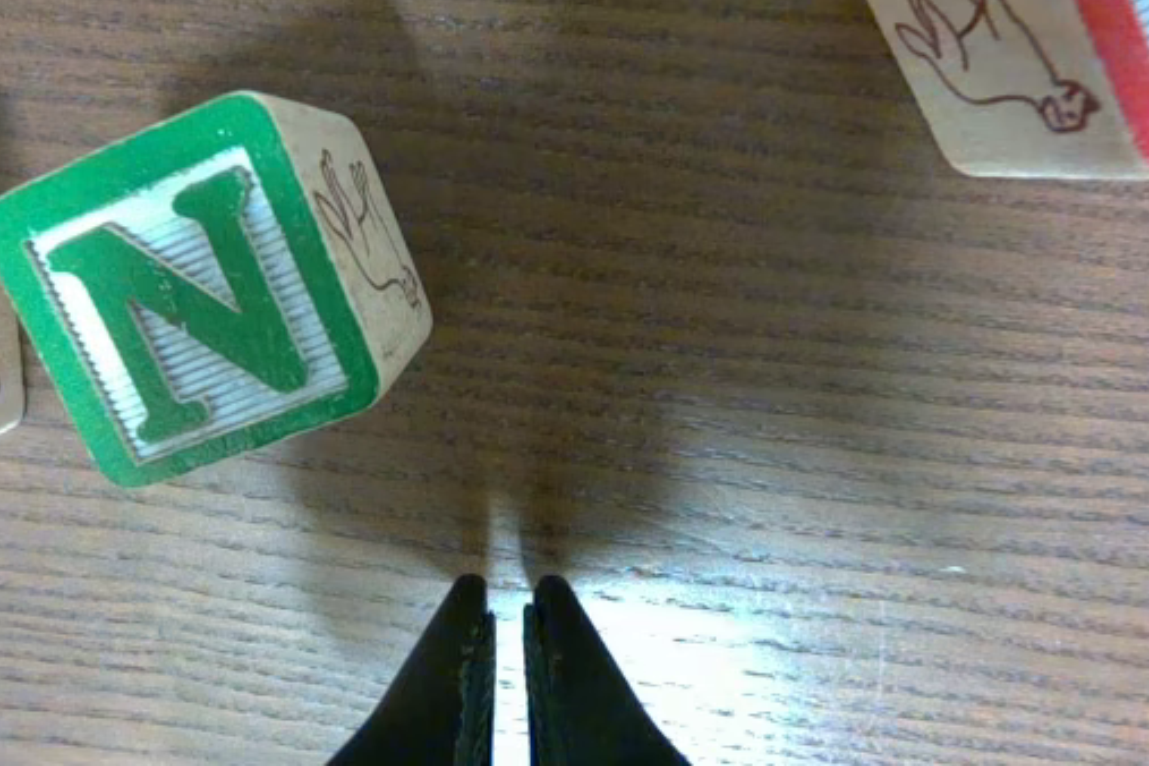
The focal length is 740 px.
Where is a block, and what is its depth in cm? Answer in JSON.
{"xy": [205, 264], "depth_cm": 6.5}
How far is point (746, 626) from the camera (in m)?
0.103
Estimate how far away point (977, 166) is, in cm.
8.1
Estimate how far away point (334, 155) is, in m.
0.075
